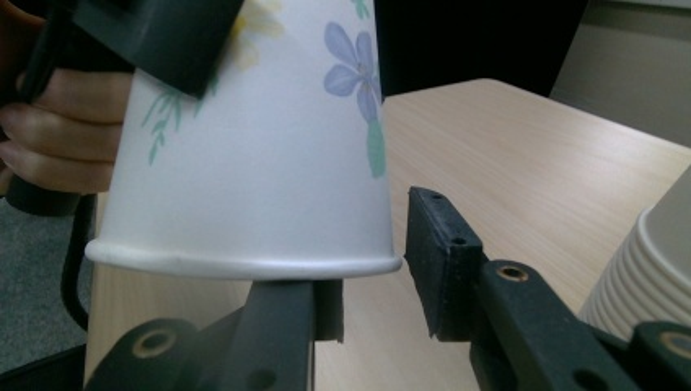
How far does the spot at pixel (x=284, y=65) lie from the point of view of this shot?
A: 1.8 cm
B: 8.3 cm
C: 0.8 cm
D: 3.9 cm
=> B
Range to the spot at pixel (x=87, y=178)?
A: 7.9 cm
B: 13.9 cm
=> B
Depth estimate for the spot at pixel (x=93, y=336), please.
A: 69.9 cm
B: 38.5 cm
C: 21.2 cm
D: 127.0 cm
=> C
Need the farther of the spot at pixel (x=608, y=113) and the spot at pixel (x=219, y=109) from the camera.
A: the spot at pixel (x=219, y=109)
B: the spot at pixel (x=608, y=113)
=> B
